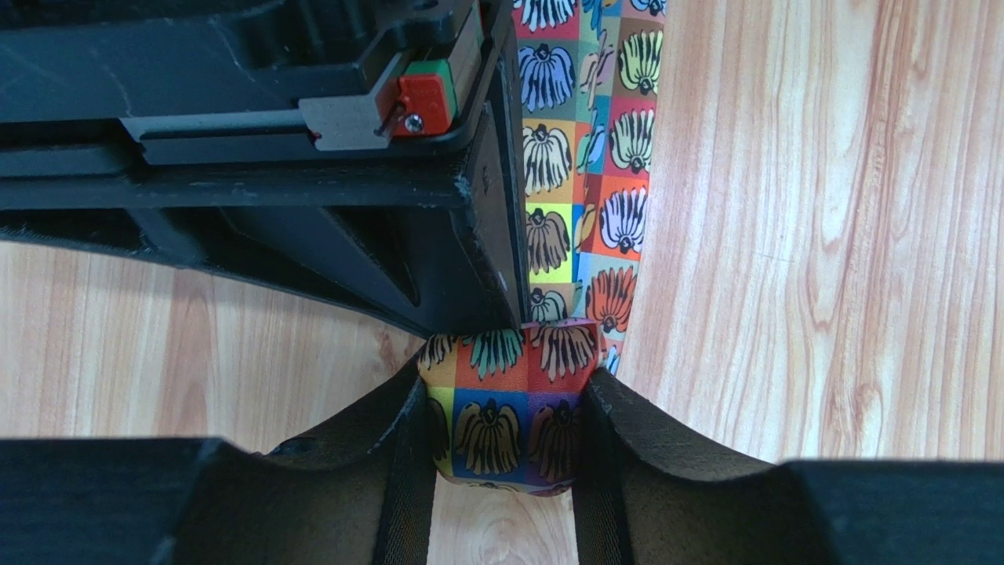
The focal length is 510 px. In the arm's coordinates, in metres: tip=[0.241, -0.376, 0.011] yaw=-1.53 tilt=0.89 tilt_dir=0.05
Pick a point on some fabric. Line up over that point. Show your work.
Fabric: pixel (507, 375)
Spot straight below the gripper: (506, 352)
Gap right in the image ≈ 0.000 m
Gap up in the image ≈ -0.001 m
Image right, in the arm's axes = (cos(yaw), sin(yaw)) = (cos(-1.53), sin(-1.53)) = (0.041, -0.999)
Image up, in the arm's axes = (-sin(yaw), cos(yaw)) = (0.999, 0.041)
Move = gap right · image right + gap up · image up = 0.000 · (0.041, -0.999) + (-0.001) · (0.999, 0.041) = (-0.001, 0.000) m
New position = tip + move = (0.241, -0.376) + (-0.001, 0.000) = (0.240, -0.376) m
Distance to move = √((-0.001)² + 0.000²) = 0.001 m
Lined up before the move (within 0.02 m)? 0.001 < 0.02, so yes
